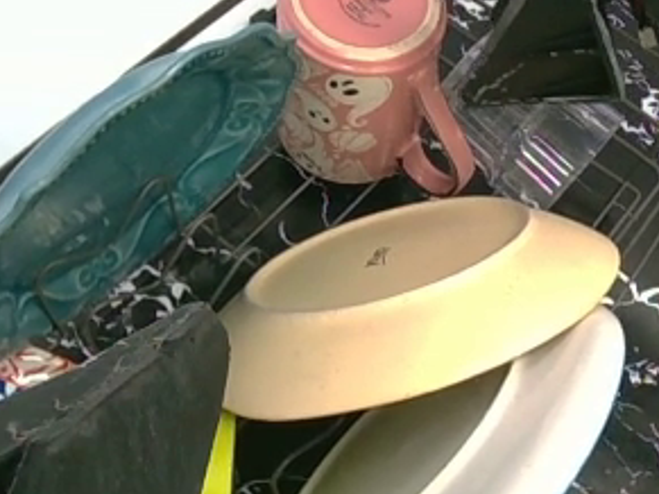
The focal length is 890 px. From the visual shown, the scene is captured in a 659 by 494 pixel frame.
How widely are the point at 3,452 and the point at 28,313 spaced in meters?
0.37

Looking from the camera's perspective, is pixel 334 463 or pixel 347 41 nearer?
pixel 334 463

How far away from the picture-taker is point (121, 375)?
0.384ft

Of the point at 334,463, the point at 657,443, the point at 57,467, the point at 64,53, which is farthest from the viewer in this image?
the point at 64,53

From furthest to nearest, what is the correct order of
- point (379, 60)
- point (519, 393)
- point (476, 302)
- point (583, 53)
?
point (379, 60), point (583, 53), point (476, 302), point (519, 393)

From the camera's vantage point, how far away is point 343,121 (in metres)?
0.47

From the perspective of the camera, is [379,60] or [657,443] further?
[657,443]

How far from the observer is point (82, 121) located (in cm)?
33.3

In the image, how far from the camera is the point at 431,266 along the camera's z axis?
373 millimetres

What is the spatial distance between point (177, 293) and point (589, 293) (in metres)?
0.26

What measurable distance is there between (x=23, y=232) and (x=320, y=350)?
0.455ft

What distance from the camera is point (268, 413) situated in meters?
0.34

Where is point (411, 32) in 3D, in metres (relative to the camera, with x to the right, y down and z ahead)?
(0.041, -0.108, 0.440)

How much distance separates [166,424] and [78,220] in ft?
1.04

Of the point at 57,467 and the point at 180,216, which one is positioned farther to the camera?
the point at 180,216

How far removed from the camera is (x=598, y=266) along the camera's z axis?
1.173ft

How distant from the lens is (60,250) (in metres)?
0.44

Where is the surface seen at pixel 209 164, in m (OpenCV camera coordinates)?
(-0.063, -0.045, 0.489)

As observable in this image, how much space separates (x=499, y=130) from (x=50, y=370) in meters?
0.26

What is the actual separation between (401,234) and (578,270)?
0.345ft

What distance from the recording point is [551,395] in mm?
305

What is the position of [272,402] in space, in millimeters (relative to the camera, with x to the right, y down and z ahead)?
(-20, 58, 342)

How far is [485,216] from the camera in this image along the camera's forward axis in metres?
0.41
